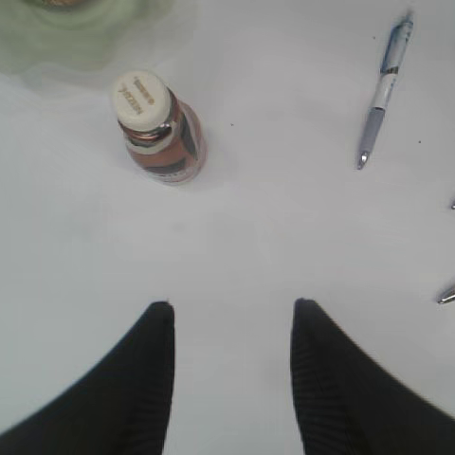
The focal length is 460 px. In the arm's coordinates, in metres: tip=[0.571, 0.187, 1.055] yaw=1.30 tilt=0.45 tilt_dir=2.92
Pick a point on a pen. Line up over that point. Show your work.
Pen: at (401, 32)
Going straight down, the gripper lands at: (235, 273)
Error right in the image ≈ 0.145 m
Error up in the image ≈ 0.213 m
Image right, in the arm's axes = (cos(yaw), sin(yaw)) = (cos(1.30), sin(1.30)) = (0.267, 0.964)
Image up, in the arm's axes = (-sin(yaw), cos(yaw)) = (-0.964, 0.267)
Move = error right × image right + error up × image up = 0.145 × (0.267, 0.964) + 0.213 × (-0.964, 0.267) = (-0.167, 0.197) m
Goal = tip + move = (0.571, 0.187) + (-0.167, 0.197) = (0.404, 0.384) m
Length of the move = √((-0.167)² + 0.197²) = 0.258 m
Lined up to begin with (within 0.02 m)? 0.258 ≥ 0.02, so no
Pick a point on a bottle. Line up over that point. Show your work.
Bottle: at (159, 125)
Going straight down, the gripper lands at: (235, 273)
Error right in the image ≈ -0.043 m
Error up in the image ≈ 0.092 m
Image right, in the arm's axes = (cos(yaw), sin(yaw)) = (cos(1.30), sin(1.30)) = (0.267, 0.964)
Image up, in the arm's axes = (-sin(yaw), cos(yaw)) = (-0.964, 0.267)
Move = error right × image right + error up × image up = -0.043 × (0.267, 0.964) + 0.092 × (-0.964, 0.267) = (-0.100, -0.017) m
Goal = tip + move = (0.571, 0.187) + (-0.100, -0.017) = (0.471, 0.170) m
Length of the move = √((-0.100)² + (-0.017)²) = 0.101 m
Lined up to begin with (within 0.02 m)? 0.101 ≥ 0.02, so no
